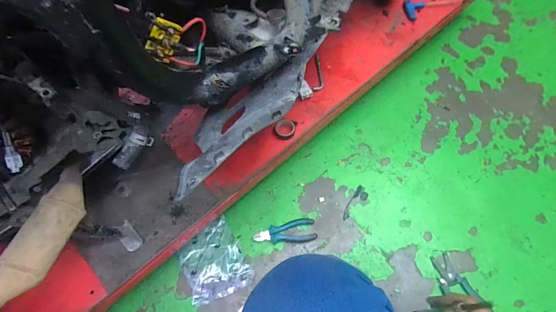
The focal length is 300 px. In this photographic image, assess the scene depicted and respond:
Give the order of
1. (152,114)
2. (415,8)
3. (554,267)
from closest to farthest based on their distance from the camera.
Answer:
1. (152,114)
2. (554,267)
3. (415,8)

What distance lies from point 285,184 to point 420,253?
1.220 feet

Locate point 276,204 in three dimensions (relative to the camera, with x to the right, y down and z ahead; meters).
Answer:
(-0.005, 0.128, 0.780)

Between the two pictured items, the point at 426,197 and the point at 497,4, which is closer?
the point at 426,197

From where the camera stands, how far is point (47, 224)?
1.310 feet

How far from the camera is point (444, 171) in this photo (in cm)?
80.4

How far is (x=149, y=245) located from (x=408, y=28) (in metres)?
0.858

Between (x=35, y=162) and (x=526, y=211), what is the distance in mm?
1033

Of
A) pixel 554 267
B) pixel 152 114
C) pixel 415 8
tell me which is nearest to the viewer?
pixel 152 114

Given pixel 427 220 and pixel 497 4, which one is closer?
pixel 427 220

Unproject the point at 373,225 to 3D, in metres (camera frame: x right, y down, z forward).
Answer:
(0.240, 0.175, 0.746)

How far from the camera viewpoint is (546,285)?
26.91 inches

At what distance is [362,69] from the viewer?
778 millimetres

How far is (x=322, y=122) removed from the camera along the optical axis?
73.1cm

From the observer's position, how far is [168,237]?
0.604m

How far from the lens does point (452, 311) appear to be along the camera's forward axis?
407 mm

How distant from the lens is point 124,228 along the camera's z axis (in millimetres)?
589

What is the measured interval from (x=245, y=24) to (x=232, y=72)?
5.27 inches

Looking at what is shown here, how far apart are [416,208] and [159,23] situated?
0.712 metres

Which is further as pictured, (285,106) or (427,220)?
(427,220)

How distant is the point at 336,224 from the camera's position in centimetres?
75.1

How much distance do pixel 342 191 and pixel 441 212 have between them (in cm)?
25.6

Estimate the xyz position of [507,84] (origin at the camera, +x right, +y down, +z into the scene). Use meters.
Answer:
(0.701, -0.220, 0.907)
